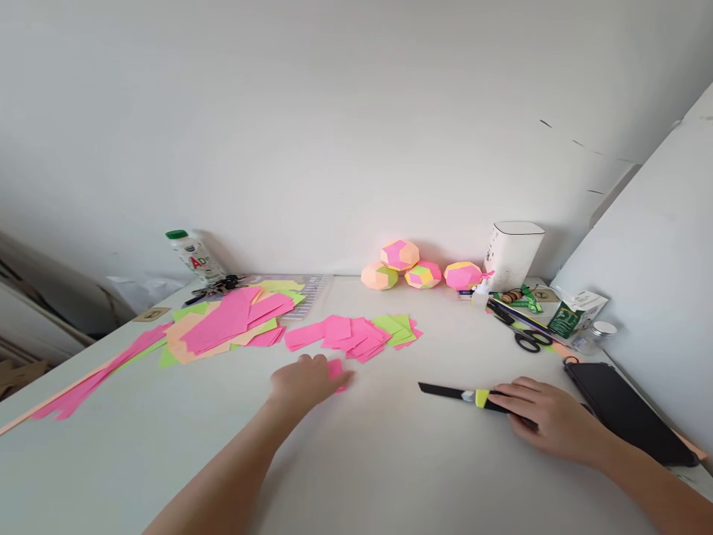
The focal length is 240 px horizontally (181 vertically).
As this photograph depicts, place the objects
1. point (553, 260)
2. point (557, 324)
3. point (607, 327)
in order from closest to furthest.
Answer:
point (607, 327) < point (557, 324) < point (553, 260)

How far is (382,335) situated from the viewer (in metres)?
0.465

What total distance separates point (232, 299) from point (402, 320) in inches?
17.52

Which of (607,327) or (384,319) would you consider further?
(384,319)

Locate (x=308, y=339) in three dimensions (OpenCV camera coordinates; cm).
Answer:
(-9.2, 19.2, 50.1)

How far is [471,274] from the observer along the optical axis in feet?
1.669

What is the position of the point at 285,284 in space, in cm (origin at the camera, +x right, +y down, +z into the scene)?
(-19.0, 6.4, 71.2)

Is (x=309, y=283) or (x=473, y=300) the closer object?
(x=473, y=300)

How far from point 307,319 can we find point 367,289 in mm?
170

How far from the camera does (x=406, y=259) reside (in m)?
0.514

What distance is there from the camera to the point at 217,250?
2.505 ft

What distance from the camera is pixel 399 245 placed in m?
0.527

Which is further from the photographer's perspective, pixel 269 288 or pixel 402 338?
pixel 269 288

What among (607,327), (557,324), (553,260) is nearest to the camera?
(607,327)

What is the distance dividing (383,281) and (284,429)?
37.7 cm

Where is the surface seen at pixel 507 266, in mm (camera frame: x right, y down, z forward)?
(333, -3, 474)

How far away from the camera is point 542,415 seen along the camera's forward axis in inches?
9.15

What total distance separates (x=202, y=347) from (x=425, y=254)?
54.9cm

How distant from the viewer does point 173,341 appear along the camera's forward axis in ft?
1.859

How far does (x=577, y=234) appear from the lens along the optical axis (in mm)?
460

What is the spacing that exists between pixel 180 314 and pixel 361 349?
1.546 feet

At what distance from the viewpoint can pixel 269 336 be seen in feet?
1.740

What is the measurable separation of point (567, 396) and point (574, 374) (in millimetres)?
104
